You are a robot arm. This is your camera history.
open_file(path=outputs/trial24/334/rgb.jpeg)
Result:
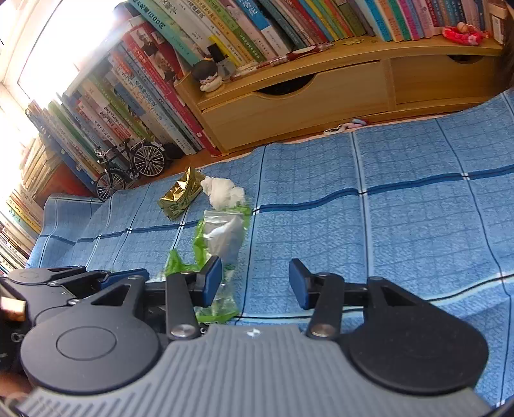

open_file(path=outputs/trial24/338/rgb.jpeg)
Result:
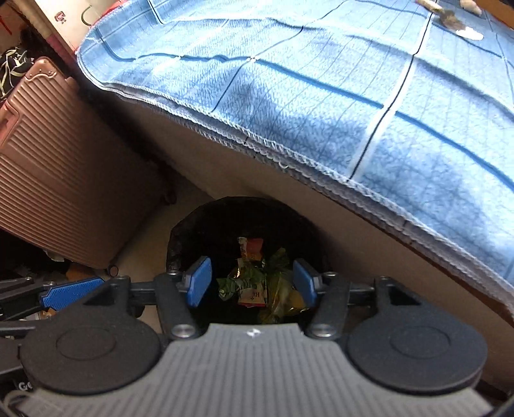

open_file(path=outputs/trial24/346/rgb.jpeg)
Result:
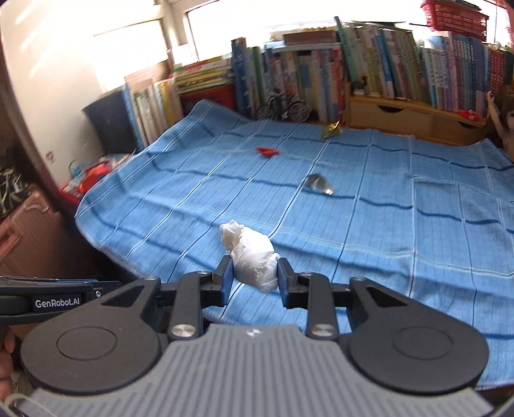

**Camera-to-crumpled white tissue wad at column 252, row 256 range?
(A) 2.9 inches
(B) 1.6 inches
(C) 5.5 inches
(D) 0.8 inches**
C

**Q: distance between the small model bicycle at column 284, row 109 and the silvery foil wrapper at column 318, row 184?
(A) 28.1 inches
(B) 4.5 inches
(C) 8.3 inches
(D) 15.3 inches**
D

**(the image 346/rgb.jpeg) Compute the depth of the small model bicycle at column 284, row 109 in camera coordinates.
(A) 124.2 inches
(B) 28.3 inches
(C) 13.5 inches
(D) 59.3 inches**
B

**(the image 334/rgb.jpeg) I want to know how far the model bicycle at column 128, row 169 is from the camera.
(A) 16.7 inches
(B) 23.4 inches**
A

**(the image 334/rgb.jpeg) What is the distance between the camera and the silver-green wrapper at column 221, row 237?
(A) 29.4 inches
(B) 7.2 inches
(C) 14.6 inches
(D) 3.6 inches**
B

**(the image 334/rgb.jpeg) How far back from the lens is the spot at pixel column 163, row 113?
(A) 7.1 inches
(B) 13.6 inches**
B

